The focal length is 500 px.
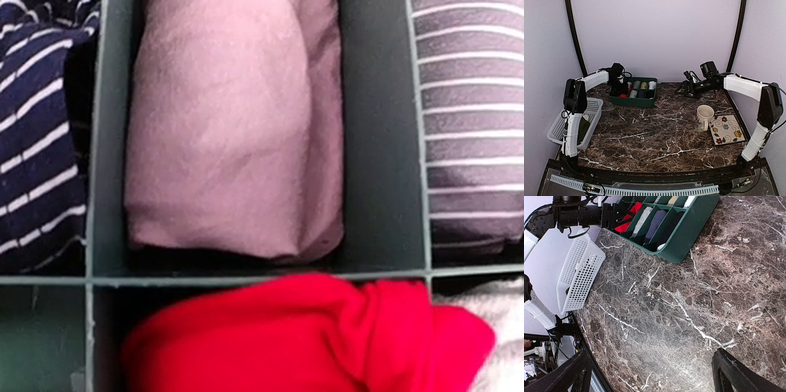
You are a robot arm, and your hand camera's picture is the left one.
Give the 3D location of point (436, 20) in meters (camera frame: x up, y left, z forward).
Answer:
(0.043, -0.042, 0.111)

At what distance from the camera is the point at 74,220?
3.45 inches

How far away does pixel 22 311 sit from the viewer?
13.9 cm

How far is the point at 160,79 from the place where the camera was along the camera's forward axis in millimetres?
103

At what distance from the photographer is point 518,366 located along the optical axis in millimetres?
88

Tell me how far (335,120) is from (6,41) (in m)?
0.078

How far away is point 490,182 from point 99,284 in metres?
0.086

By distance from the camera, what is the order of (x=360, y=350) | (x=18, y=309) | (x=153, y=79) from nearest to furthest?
(x=360, y=350)
(x=153, y=79)
(x=18, y=309)

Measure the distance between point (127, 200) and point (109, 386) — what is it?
39 mm

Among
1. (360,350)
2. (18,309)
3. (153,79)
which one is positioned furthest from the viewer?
(18,309)

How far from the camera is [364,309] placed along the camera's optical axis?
7.5 cm

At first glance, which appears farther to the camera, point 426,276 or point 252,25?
point 252,25

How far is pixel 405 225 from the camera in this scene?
0.091 m

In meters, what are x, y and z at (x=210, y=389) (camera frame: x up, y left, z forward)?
(-0.030, 0.008, 0.074)

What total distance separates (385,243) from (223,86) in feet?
0.150

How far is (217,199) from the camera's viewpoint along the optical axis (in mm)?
102

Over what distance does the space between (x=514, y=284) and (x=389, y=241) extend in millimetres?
31

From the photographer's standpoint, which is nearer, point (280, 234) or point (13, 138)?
point (13, 138)

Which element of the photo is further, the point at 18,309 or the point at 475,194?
the point at 18,309

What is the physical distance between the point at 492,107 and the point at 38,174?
98mm

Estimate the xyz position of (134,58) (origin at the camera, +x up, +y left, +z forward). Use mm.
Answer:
(32, 29, 110)

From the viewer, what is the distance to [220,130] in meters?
0.101

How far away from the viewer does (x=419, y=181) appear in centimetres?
8.7
